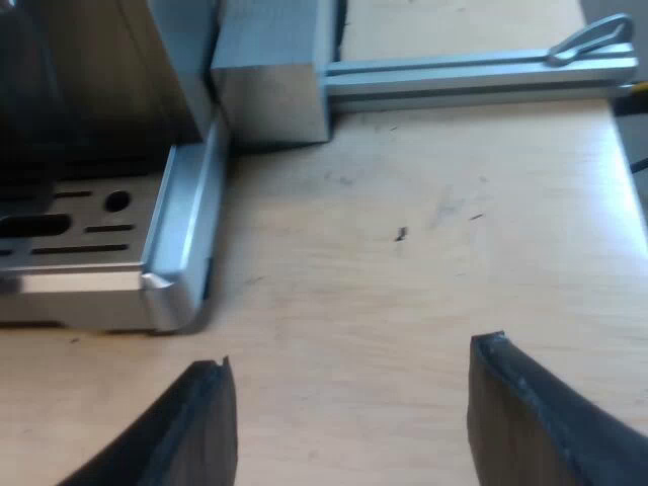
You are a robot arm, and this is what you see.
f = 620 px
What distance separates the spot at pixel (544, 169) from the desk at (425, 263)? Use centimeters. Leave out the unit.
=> 12.0
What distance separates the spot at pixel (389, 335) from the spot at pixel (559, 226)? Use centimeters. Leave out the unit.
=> 14.3
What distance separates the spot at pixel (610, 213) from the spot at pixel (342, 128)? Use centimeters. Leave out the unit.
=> 21.4
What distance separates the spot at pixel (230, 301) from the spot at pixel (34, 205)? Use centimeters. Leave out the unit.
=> 14.7
